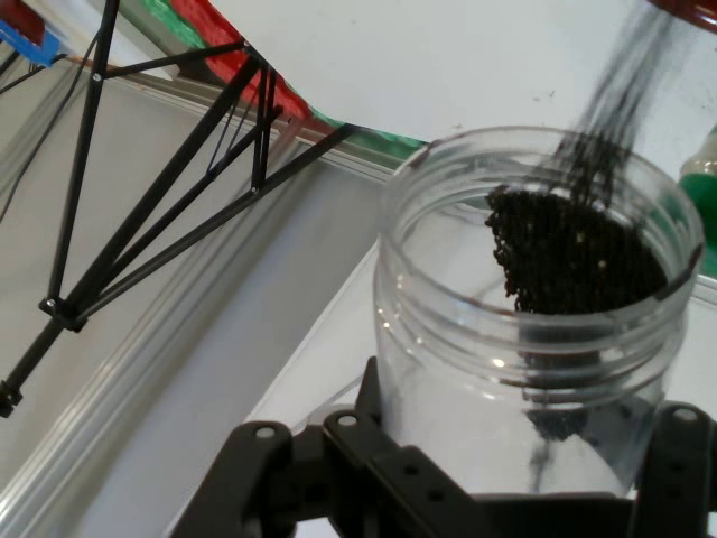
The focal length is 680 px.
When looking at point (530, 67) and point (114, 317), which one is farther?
point (114, 317)

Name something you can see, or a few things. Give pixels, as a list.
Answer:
- jar (527, 336)

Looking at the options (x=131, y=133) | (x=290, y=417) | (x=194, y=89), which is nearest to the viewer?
(x=290, y=417)

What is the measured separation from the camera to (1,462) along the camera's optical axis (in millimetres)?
1305

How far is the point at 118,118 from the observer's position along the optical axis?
198.8cm

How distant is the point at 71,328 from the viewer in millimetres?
874

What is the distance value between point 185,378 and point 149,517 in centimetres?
21.1

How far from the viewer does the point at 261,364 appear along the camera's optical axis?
0.970 m

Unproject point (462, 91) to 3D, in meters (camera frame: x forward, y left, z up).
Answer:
(0.520, -0.079, 0.136)

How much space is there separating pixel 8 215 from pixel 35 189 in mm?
129

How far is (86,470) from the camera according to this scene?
1104 millimetres

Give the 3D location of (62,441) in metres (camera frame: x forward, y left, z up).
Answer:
(1.085, 0.470, -0.274)

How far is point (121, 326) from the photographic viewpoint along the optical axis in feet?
4.055

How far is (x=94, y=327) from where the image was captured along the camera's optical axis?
51.60 inches

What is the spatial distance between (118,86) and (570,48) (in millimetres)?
1989

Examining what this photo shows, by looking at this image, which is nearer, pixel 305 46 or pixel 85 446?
pixel 305 46

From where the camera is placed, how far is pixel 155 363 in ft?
3.636

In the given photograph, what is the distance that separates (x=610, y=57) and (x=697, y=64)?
50 millimetres
